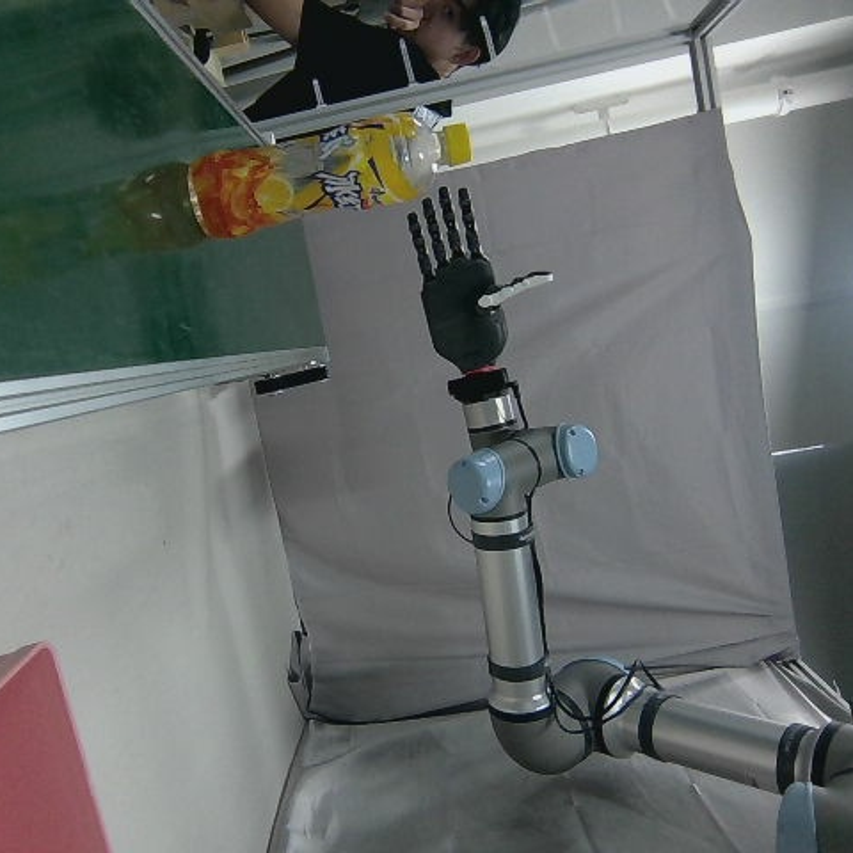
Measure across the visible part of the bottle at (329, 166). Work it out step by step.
Physical size ≈ 5.8 cm
Opposite edges: (322, 132), (338, 207)
Size in the image = √((338 - 322)² + (207 - 132)²) = 77 px
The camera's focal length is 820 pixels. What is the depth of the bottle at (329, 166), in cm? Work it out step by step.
Depth = focal length · physical size / size in the image = 820 · 5.8 / 77 = 61.8 cm
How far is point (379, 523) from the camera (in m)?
1.565
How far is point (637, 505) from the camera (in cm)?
152.2
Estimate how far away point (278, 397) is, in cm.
154.9
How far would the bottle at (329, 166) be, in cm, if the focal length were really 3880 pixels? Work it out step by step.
Depth = focal length · physical size / size in the image = 3880 · 5.8 / 77 = 292.3 cm
